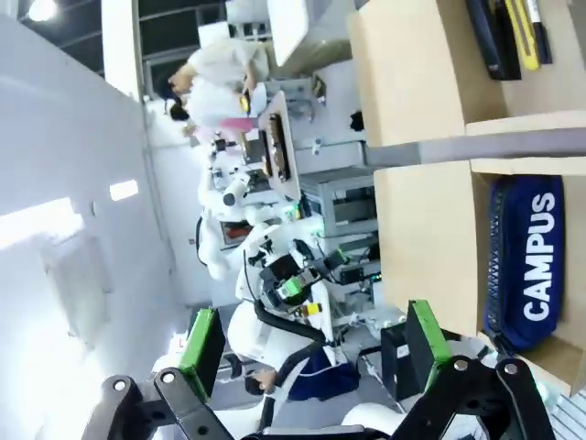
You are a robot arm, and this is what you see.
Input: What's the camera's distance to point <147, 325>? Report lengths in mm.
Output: 3709mm.
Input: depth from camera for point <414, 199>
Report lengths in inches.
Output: 18.3in.
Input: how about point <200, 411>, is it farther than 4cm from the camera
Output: Yes.
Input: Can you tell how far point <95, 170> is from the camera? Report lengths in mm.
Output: 3100mm.
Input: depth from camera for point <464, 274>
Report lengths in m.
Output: 0.398m.
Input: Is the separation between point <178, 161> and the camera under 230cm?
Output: No.
